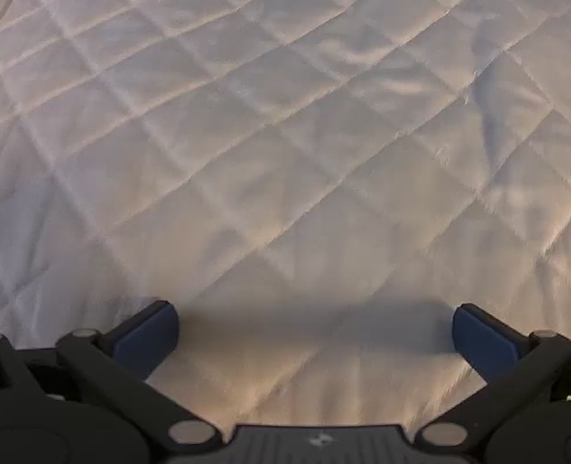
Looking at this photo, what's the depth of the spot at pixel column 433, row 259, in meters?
Roughly 0.184 m

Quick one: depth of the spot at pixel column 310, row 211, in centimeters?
Roughly 18.8 cm

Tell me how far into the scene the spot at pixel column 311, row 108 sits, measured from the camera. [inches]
Roughly 8.2 in

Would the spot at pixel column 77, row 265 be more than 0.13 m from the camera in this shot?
Yes

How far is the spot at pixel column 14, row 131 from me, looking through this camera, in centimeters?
Roughly 18.3 cm

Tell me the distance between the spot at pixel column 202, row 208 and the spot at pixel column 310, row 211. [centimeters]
Roughly 4.7 cm

